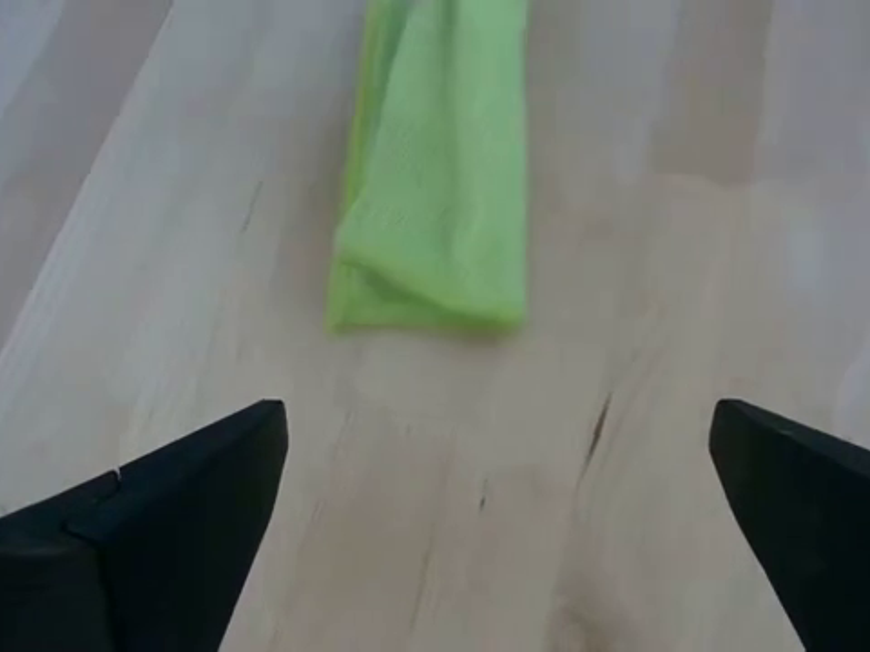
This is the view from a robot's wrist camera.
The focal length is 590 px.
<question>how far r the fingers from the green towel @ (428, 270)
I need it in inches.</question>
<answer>4.8 in.</answer>
